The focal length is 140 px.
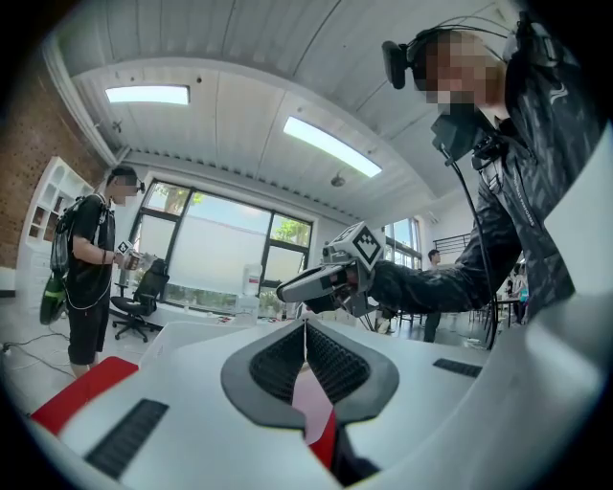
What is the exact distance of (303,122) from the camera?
4.151 feet

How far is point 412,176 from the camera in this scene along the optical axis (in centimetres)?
184.1

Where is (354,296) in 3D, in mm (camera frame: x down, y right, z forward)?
(88, 81, 231)

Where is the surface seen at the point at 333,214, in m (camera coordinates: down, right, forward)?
(-0.767, 0.691, 3.650)

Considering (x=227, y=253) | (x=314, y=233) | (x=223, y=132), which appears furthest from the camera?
(x=314, y=233)

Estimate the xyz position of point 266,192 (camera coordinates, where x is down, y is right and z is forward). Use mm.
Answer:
(-1117, -871, 2958)

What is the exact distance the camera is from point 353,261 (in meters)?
0.23

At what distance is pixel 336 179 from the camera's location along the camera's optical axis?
6.823 ft

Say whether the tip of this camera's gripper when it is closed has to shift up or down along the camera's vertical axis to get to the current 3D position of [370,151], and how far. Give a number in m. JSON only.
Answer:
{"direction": "up", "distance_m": 1.505}

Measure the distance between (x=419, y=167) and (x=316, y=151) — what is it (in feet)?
5.74

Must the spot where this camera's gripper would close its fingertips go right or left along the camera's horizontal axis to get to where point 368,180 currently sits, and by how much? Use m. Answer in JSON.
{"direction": "right", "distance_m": 1.180}

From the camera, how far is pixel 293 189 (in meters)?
3.15

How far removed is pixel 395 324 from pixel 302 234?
385.7 cm

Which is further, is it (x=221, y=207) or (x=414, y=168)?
(x=221, y=207)

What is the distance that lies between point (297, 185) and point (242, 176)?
118.7 centimetres

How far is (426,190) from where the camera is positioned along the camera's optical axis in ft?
6.62

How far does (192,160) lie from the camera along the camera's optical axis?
223.1 cm

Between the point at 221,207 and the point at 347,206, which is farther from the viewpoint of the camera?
the point at 347,206

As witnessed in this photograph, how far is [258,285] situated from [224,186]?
214.3 centimetres

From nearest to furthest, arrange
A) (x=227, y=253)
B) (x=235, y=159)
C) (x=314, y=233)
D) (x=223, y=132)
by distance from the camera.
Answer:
(x=223, y=132) < (x=235, y=159) < (x=227, y=253) < (x=314, y=233)

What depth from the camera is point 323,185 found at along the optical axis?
2892 mm

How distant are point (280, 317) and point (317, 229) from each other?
2.21 meters

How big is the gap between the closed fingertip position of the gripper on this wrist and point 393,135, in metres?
2.42

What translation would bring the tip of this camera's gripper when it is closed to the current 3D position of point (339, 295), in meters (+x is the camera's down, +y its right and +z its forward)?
(0.032, 0.046, 0.121)

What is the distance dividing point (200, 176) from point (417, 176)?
3.96 m

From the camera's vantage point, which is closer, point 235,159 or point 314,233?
point 235,159

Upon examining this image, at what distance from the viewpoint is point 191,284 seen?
2.45 m
